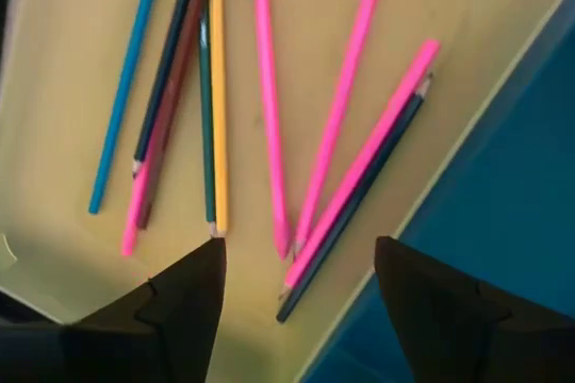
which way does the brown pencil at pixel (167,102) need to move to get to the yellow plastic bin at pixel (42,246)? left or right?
left
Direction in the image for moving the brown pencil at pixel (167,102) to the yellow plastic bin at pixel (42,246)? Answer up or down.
down
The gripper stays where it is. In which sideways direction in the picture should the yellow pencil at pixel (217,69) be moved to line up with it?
right
